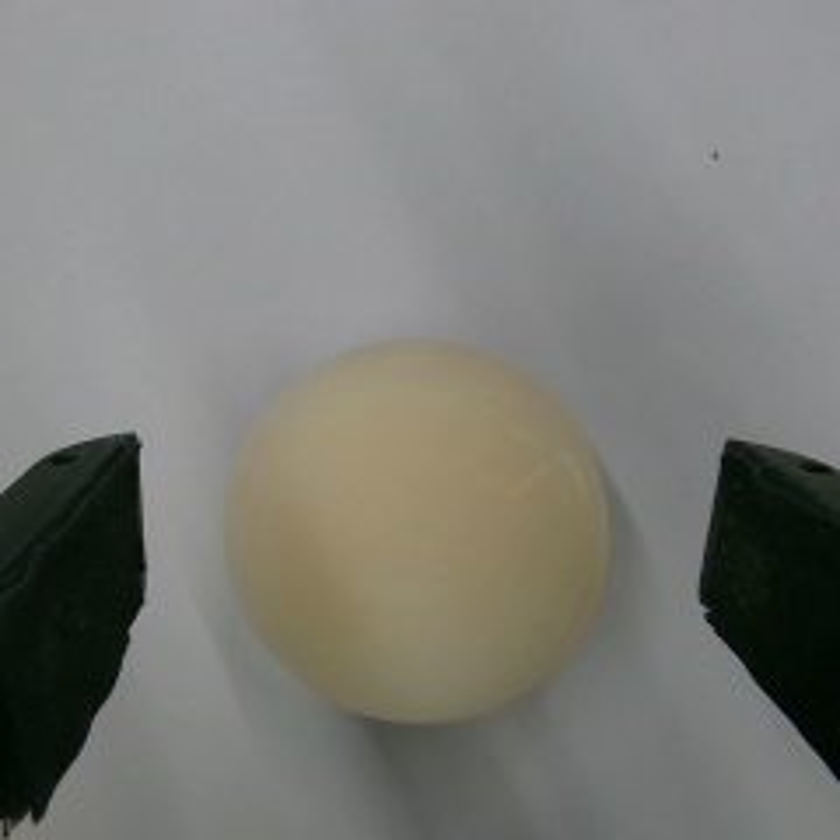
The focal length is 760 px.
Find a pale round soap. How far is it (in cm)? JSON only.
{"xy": [418, 505], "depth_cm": 12.5}
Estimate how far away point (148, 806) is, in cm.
14.8
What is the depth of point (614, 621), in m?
0.155
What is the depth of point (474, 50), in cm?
17.7
